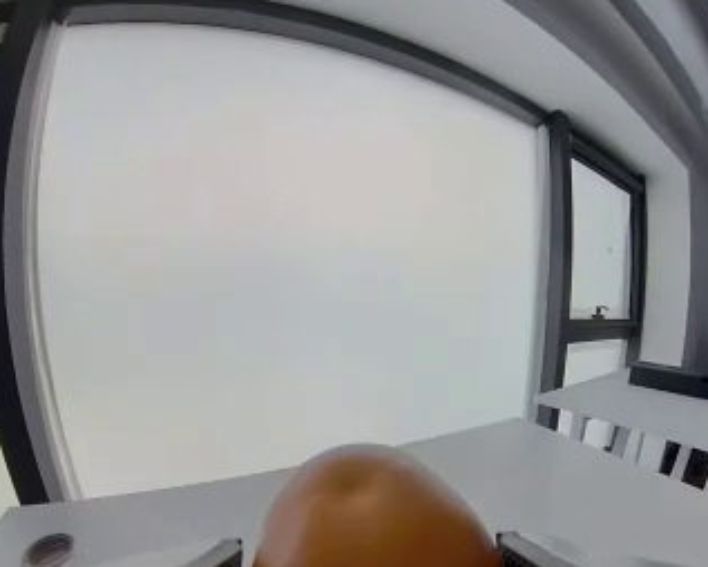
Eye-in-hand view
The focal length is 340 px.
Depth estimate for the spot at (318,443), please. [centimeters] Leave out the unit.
83.3
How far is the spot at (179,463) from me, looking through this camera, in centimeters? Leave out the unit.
67.8
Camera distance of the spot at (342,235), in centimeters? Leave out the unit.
88.6
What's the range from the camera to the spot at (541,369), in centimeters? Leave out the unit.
121.5
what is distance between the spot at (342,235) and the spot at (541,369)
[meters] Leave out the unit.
0.963
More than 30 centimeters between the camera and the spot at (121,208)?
Yes
